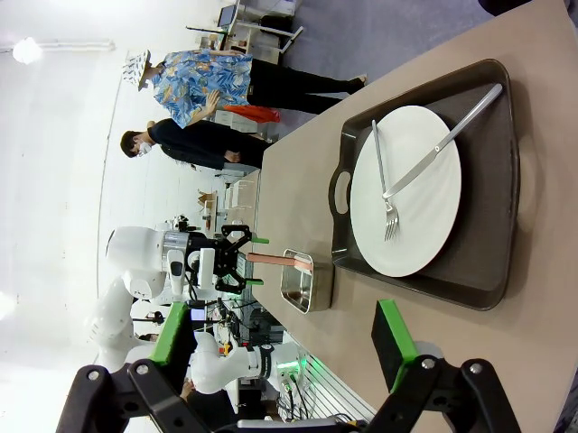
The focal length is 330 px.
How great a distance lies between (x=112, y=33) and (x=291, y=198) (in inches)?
184.76

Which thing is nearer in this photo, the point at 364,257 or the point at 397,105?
the point at 397,105

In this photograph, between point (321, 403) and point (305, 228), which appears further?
point (321, 403)

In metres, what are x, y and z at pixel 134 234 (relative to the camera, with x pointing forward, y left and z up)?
(0.626, 0.322, -0.022)

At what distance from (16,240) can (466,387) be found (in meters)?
5.418

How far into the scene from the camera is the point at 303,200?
0.879m

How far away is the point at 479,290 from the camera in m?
0.338

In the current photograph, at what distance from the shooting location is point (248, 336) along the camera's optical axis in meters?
2.226

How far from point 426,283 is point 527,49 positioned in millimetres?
334

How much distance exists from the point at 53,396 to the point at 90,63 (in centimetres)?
527.5

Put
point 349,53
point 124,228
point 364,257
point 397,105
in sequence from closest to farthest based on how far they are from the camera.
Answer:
point 397,105, point 364,257, point 124,228, point 349,53

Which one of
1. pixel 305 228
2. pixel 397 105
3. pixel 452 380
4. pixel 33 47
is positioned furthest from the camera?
pixel 33 47

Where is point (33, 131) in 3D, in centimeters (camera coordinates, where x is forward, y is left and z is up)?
(368.4, 382.5, 137.6)

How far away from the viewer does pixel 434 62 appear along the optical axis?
1.419 ft

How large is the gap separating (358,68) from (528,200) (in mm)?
2314

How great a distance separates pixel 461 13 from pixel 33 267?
5551mm

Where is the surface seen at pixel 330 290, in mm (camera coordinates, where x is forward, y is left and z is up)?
(675, -84, -140)

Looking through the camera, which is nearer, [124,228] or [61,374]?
[124,228]

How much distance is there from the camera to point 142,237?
0.626 meters

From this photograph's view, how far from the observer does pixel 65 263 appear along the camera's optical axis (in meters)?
3.961

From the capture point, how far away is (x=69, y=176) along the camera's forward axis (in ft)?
13.007

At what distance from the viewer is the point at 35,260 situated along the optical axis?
3761mm

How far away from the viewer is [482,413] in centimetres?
6.9
